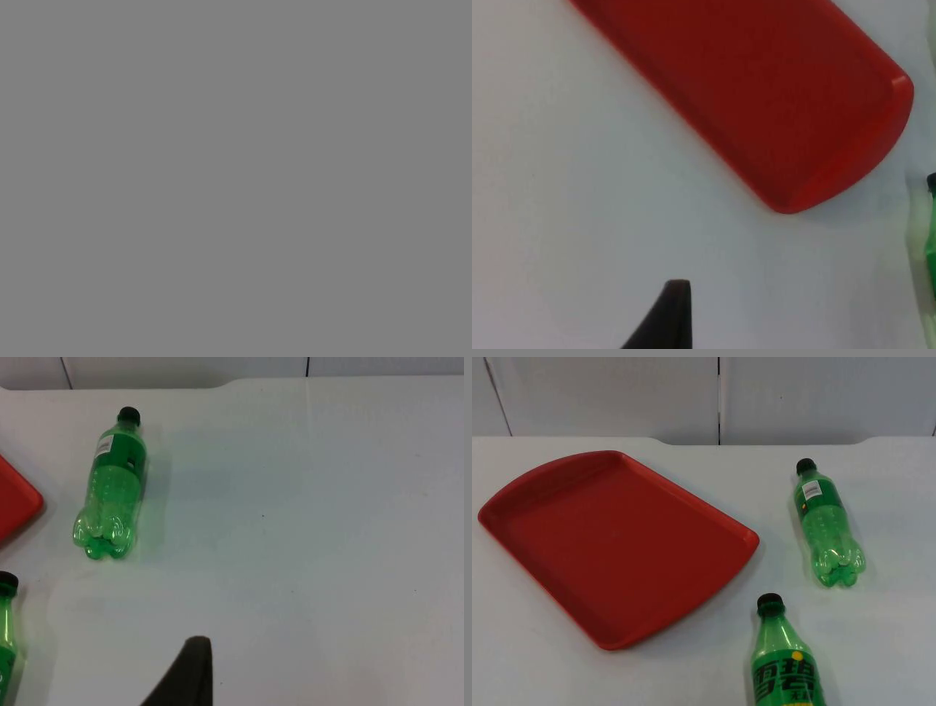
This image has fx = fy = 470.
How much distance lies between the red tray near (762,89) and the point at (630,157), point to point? 0.167 metres
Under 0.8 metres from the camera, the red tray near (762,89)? yes
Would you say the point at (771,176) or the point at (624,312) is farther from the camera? the point at (771,176)
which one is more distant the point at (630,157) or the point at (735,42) the point at (735,42)
